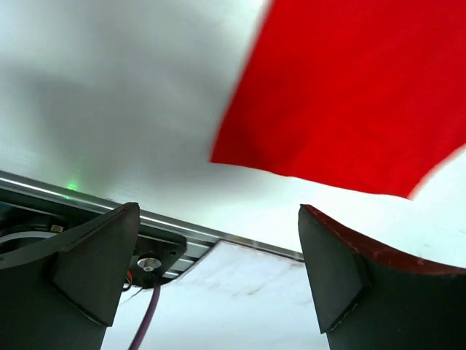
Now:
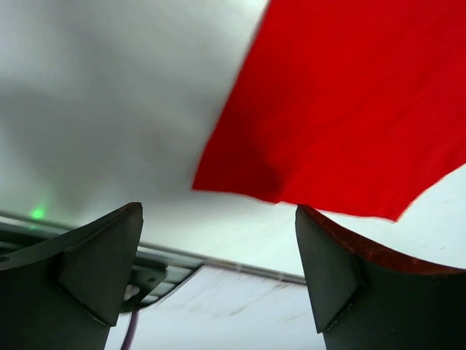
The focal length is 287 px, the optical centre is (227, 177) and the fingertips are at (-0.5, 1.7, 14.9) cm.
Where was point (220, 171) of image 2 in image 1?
[236, 145]
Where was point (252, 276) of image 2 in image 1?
[268, 254]
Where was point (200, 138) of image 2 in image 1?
[215, 118]
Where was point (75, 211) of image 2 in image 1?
[106, 185]
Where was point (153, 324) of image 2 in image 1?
[175, 302]
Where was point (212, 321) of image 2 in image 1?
[231, 301]
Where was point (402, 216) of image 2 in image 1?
[413, 194]
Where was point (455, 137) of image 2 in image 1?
out of view
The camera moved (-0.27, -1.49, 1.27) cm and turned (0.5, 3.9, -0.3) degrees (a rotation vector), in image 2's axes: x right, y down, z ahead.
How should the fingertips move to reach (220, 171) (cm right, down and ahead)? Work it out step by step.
Match in image 1: (236, 145)
Lens distortion: small
Corrected for the turn = (236, 145) rotated by (-0.5, -3.9, 0.3) degrees = (217, 148)
Shift in y = 148 - 171 = -23 px
Pixels from centre = 148 - 177 = -29 px
Depth = (focal length × move down - pixels from centre × move ahead) / shift = (287 × (-1.49) - (-29) × 1.27) / (-23) = (-427.63 - (-36.83)) / (-23) = -390.8 / (-23) = 17.0 cm
Right of the camera = (x - centre x) × depth / focal length = (220 - 227) × 17.0 / 287 = -0.4 cm
Down from the camera = (y - centre y) × depth / focal length = (171 - 177) × 17.0 / 287 = -0.4 cm
From the fingertips = (right, down, depth) - fingertips = (-0.4, -0.4, 17.0) - (-0.5, 1.7, 14.9) = (0.1, -2.1, 2.1) cm
Between the fingers? no
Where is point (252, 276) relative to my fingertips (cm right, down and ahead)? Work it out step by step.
Match in image 1: (268, 254)
Lens distortion: small
Corrected for the turn = (268, 254) rotated by (-0.5, -3.9, 0.3) degrees = (248, 256)
Shift in y = 256 - 276 = -20 px
Pixels from centre = 256 - 177 = 79 px
Depth = (focal length × move down - pixels from centre × move ahead) / shift = (287 × (-1.49) - 79 × 1.27) / (-20) = (-427.63 - 100.33) / (-20) = -527.96 / (-20) = 26.4 cm
Right of the camera = (x - centre x) × depth / focal length = (252 - 227) × 26.4 / 287 = 2.3 cm
Down from the camera = (y - centre y) × depth / focal length = (276 - 177) × 26.4 / 287 = 9.1 cm
From the fingertips = (right, down, depth) - fingertips = (2.3, 9.1, 26.4) - (-0.5, 1.7, 14.9) = (2.8, 7.4, 11.5) cm
Between the fingers? no
